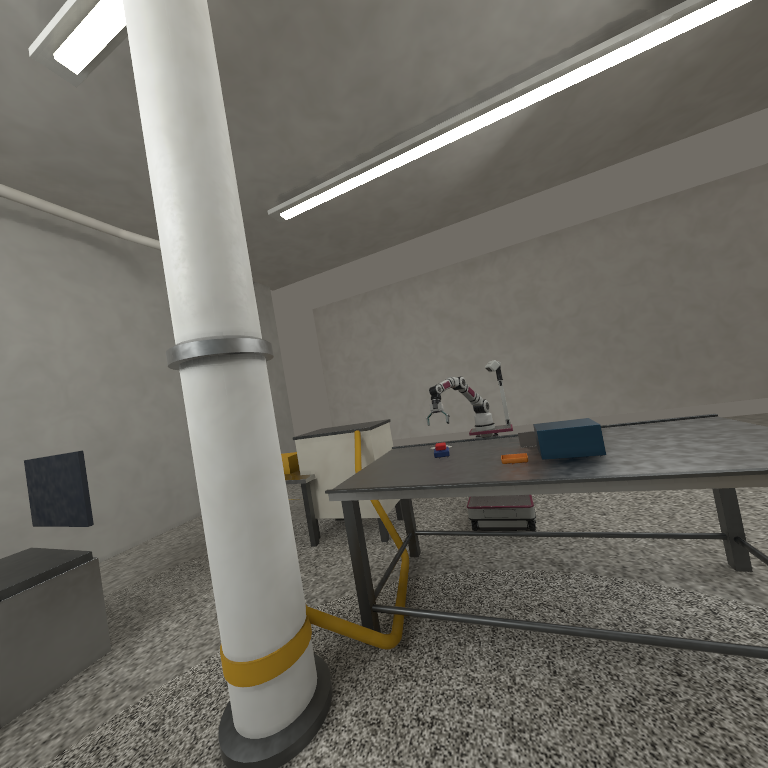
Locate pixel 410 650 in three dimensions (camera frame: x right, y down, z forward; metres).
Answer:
(0.136, 1.372, 1.562)

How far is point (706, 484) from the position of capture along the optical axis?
1.064 m

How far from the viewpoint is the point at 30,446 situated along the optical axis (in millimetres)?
3091

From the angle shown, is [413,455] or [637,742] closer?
[637,742]

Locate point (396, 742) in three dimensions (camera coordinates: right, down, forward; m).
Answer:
(0.048, 1.375, 1.163)

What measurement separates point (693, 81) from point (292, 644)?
6.239 metres

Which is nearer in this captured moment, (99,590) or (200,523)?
(99,590)

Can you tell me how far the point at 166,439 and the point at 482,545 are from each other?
4328mm

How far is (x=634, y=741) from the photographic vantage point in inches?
41.02

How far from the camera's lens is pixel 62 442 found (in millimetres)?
3312

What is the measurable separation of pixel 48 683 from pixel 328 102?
4.710 meters

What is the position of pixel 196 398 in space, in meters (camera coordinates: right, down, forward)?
(-0.772, 0.060, 1.248)

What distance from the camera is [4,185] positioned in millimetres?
2925

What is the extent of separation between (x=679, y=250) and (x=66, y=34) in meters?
9.043

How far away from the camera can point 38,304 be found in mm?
3327

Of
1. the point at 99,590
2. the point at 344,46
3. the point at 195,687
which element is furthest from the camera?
the point at 344,46

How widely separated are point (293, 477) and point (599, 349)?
22.786 ft

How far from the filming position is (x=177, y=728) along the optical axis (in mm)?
1367

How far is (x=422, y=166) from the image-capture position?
3945mm

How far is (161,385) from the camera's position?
436.1 cm

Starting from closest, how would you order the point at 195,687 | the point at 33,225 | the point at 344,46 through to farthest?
the point at 195,687
the point at 344,46
the point at 33,225

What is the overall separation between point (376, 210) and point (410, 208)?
0.555m
